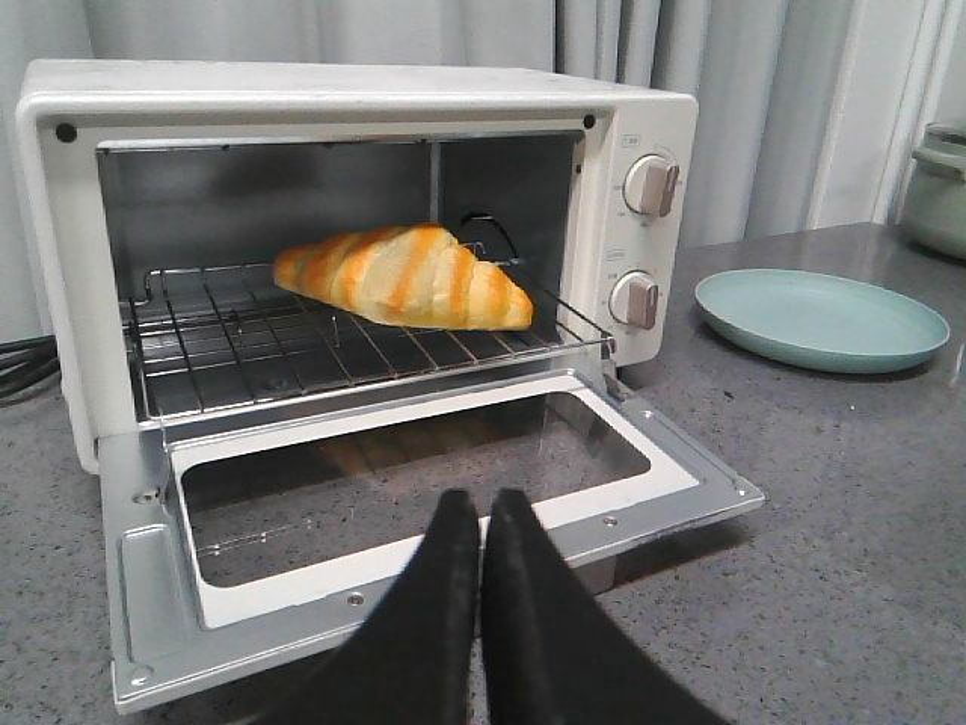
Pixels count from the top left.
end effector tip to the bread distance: 304 millimetres.
